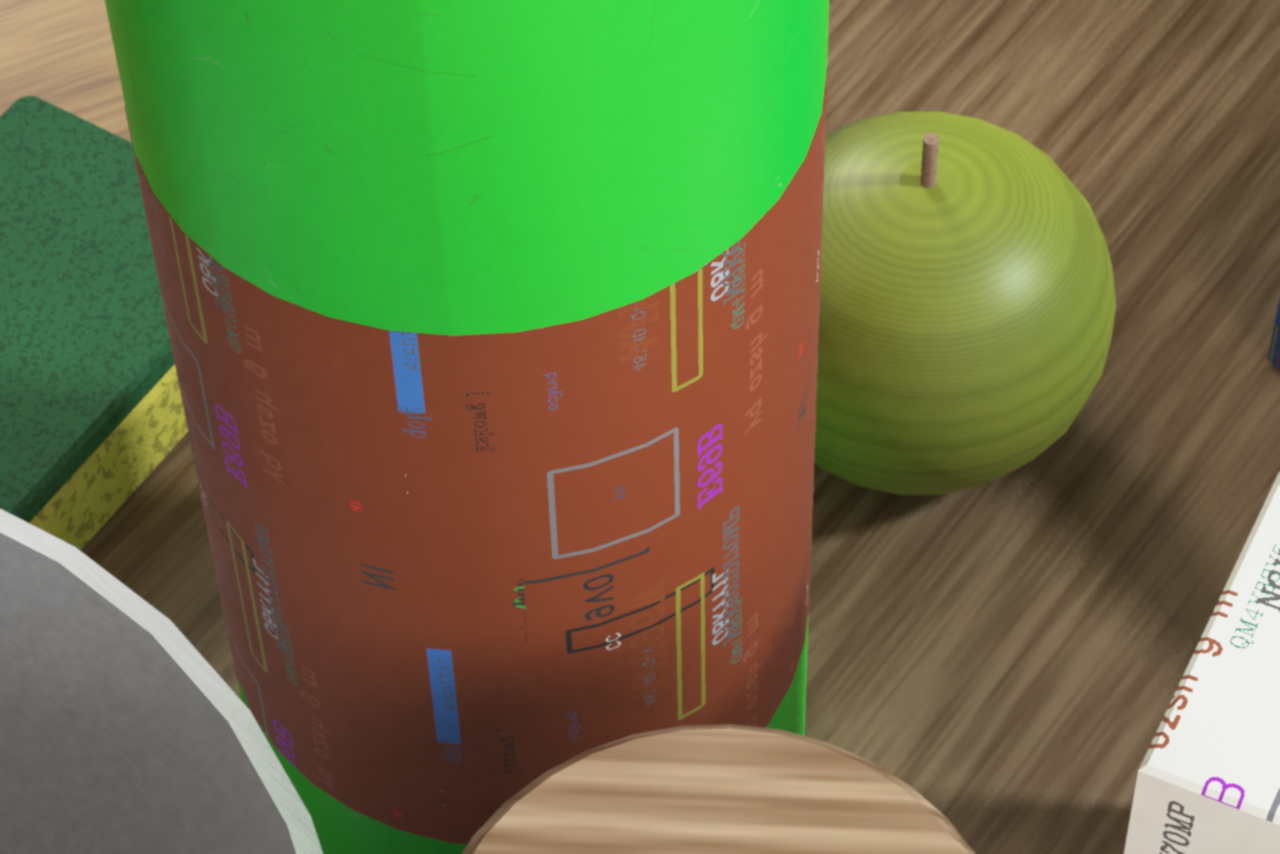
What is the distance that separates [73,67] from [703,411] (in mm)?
257

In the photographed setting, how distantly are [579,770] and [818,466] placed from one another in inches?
6.39

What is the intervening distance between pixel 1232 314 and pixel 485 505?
21.6 centimetres

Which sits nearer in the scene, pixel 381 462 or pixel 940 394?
pixel 381 462

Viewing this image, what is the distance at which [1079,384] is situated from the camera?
0.56 m

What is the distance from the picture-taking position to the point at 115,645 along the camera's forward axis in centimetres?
44.4

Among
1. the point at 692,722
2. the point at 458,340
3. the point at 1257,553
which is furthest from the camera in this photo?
the point at 692,722

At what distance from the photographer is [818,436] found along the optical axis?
561 millimetres

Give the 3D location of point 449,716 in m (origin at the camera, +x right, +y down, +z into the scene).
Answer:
(-0.026, 0.039, 0.475)

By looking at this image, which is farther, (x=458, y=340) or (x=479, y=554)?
(x=479, y=554)

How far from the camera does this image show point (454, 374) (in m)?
0.42

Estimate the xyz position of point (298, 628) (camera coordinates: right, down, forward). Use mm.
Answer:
(-46, 27, 474)

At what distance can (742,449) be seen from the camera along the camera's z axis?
1.482 ft

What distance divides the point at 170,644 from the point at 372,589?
0.03 metres

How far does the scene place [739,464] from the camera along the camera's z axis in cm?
45.3

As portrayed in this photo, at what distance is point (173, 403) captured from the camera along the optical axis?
588 millimetres

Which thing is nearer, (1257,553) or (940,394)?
(1257,553)

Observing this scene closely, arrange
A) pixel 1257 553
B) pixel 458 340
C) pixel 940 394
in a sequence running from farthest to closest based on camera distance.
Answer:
pixel 940 394, pixel 1257 553, pixel 458 340

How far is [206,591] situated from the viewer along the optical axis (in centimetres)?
57.9

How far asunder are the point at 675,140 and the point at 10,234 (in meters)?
0.23

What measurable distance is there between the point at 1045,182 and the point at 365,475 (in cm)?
16.5

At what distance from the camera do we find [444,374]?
41.6cm

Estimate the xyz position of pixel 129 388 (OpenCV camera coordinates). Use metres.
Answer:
(-0.084, -0.006, 0.574)
